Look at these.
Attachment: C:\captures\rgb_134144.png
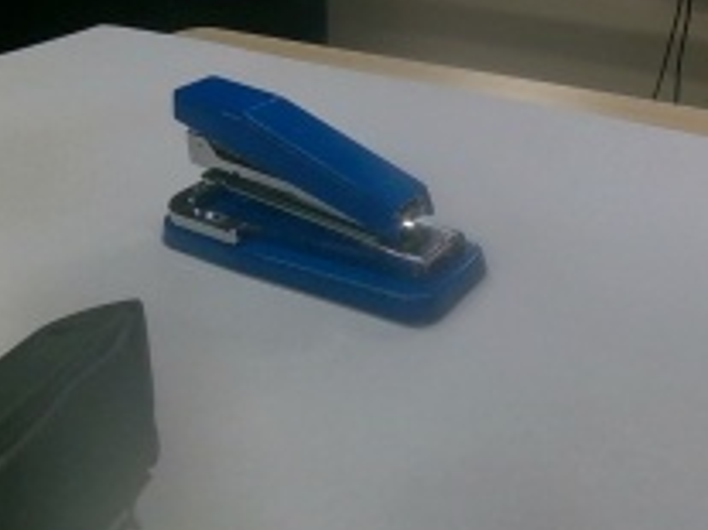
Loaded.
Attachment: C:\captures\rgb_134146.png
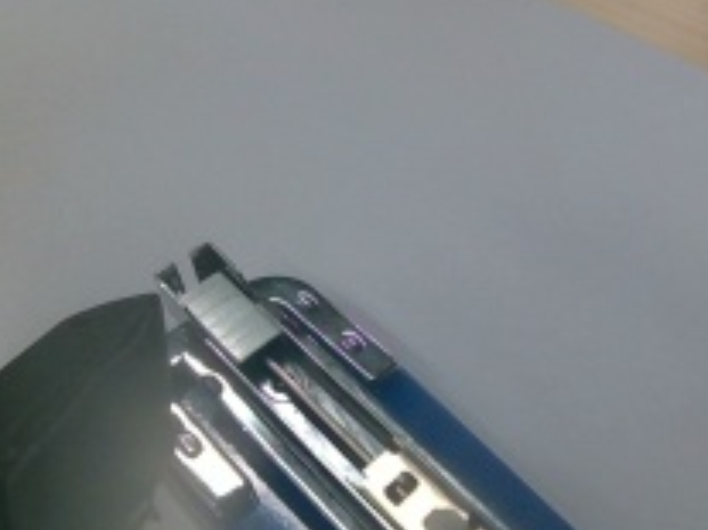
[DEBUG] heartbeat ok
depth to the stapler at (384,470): 14.1 centimeters.
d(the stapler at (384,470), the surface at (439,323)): 6.7 centimeters.
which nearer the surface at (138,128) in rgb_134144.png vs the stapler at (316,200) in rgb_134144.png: The stapler at (316,200) in rgb_134144.png.
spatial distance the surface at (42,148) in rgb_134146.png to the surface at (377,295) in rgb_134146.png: 13.7 centimeters.
